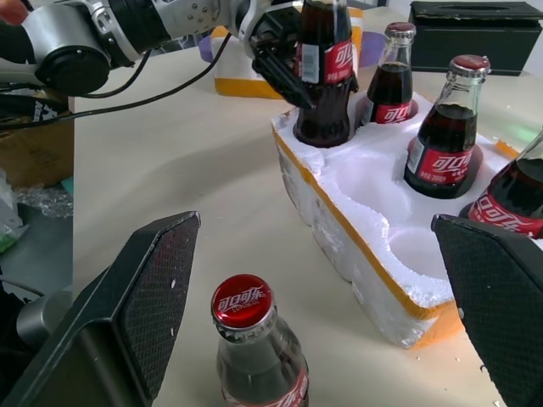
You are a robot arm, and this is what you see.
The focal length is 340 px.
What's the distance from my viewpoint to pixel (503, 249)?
It's 7.0 cm away.
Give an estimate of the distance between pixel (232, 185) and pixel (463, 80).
Around 27.3 cm, point to point.
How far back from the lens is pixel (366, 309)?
It's about 28.5 cm away.
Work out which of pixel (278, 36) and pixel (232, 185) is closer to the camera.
Pixel (278, 36).
